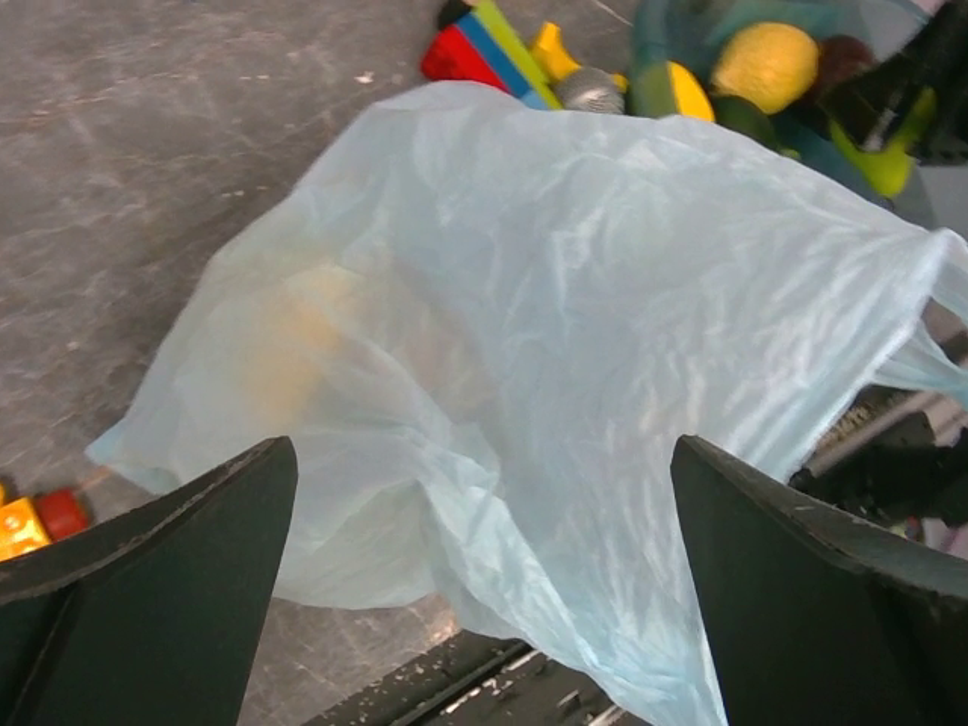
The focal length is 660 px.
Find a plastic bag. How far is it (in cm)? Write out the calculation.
Location: (536, 291)
Opposite edges: (540, 648), (719, 127)
Apparent span = sqrt((719 - 540)**2 + (648 - 127)**2) = 551 px
Physical span ~ 22.2 cm
Distance = focal length * physical span / apparent span = 660 * 22.2 / 551 = 26.6 cm
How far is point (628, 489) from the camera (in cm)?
23.5
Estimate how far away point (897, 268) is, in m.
0.231
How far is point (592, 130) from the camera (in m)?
0.276
